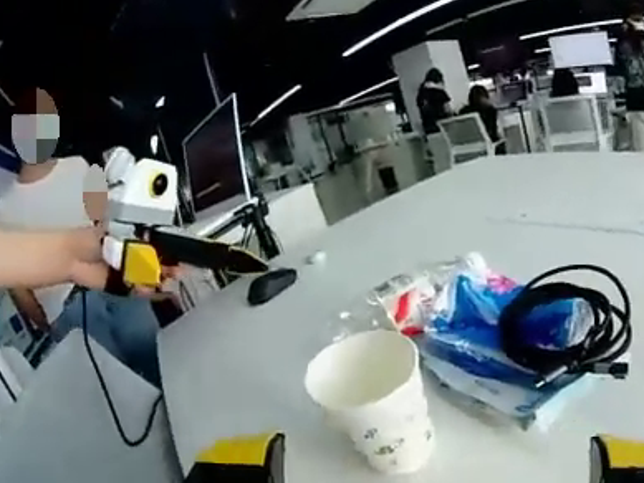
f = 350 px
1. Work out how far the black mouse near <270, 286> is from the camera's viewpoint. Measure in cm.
59.3cm
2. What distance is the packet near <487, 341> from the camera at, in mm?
246mm
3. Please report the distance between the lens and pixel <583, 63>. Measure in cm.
225.4cm
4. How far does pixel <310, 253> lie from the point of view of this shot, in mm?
753mm
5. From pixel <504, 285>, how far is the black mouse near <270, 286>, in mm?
393mm
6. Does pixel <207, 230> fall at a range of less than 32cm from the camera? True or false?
False
